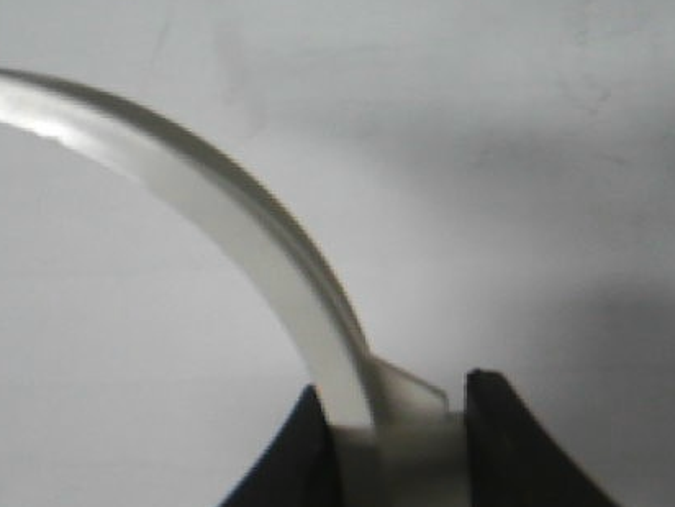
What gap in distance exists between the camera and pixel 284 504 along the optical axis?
0.081 metres

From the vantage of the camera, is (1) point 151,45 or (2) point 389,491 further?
(1) point 151,45

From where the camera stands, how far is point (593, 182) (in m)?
0.205

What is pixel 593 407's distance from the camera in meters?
0.208

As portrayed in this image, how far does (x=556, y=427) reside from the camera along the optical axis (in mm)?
211

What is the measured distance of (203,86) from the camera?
0.728ft

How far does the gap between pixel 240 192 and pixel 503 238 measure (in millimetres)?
126

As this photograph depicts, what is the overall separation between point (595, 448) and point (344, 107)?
0.111m

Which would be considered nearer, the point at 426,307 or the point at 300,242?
the point at 300,242

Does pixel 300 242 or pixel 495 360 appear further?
pixel 495 360

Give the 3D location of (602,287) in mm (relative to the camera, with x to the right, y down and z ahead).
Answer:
(69, 9, 206)

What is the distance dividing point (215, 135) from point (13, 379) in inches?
3.54

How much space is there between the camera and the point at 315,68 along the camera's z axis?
0.216 m

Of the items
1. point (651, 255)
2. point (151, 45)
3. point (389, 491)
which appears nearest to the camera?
point (389, 491)

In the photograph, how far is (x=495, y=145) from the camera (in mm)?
209

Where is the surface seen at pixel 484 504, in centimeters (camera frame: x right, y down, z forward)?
(1.5, 2.5, 8.1)

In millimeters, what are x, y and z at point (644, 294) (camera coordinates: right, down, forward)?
(79, 11, 204)

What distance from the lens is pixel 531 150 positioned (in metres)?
0.207

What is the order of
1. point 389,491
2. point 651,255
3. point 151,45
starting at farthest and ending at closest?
point 151,45
point 651,255
point 389,491

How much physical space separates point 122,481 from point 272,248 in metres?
0.161

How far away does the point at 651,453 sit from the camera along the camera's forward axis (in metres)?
0.206

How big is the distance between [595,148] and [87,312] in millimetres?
145

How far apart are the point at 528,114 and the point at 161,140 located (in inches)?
5.21
